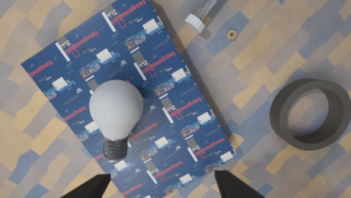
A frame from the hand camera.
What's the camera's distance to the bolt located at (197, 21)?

It's roughly 0.207 m from the lens.

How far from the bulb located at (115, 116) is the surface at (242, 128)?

0.183 m

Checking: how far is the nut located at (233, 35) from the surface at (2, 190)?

I get 0.401 m.

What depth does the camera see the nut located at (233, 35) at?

Roughly 0.232 m from the viewpoint.

